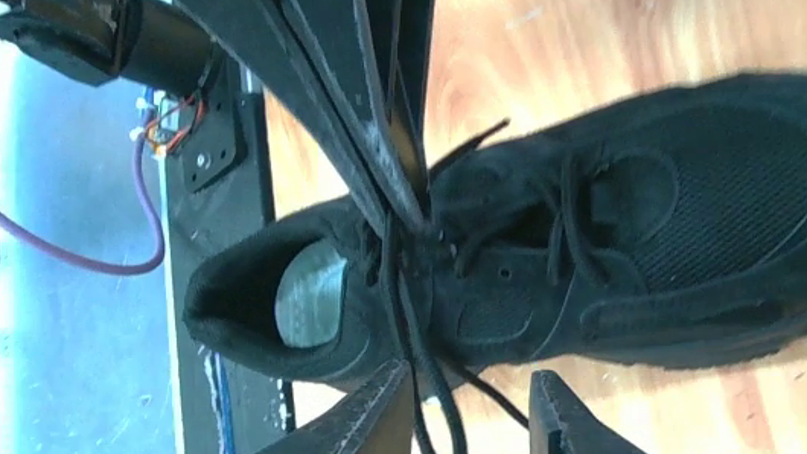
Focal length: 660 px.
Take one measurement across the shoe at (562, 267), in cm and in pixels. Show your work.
True size: about 8.0 cm
Edges: (533, 134), (582, 356)
Apparent size = sqrt((582 - 533)^2 + (356 - 134)^2) = 227 px
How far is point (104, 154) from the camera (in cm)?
61.4
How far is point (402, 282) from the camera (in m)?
0.216
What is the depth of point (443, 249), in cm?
21.4
